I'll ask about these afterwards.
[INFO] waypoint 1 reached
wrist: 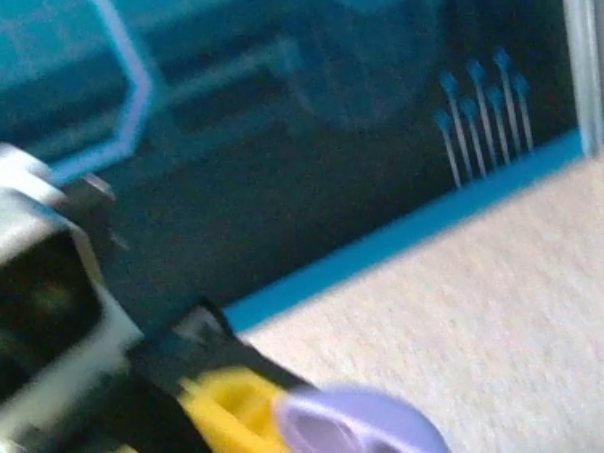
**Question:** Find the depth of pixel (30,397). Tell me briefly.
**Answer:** Estimated at 184 mm.

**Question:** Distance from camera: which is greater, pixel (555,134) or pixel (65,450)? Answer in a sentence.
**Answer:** Pixel (555,134) sits farther back.

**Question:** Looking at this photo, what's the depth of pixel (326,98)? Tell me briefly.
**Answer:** Maybe 680 mm.

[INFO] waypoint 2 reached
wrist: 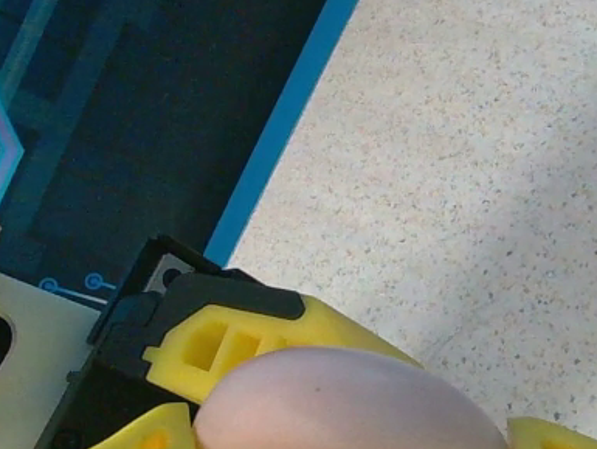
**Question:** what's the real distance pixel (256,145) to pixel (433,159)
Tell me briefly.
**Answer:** ~298 mm

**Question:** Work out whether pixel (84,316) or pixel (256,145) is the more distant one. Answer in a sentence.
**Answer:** Pixel (256,145) is the more distant one.

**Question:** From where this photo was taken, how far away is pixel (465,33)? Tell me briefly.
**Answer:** 448 mm.

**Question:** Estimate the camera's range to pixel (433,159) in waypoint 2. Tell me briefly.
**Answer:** Roughly 430 mm.

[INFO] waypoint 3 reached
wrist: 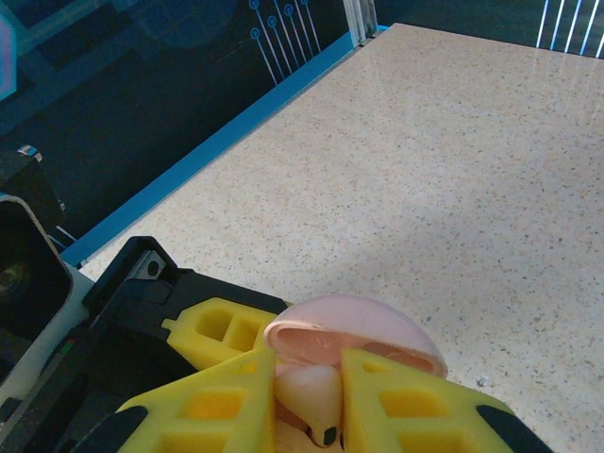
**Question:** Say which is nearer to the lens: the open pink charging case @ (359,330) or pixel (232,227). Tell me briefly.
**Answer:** Should be the open pink charging case @ (359,330).

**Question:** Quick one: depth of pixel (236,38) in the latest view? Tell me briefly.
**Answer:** About 589 mm.

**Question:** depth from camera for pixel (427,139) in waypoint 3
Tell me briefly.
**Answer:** Somewhere near 464 mm.

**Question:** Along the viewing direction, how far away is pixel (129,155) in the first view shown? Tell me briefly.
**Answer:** Looks like 638 mm.

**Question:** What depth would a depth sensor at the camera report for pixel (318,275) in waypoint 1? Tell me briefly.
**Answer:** Looks like 745 mm.

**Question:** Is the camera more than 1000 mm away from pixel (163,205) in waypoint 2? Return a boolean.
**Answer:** False

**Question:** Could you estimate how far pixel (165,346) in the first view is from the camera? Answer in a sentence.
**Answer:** It's 196 mm away.

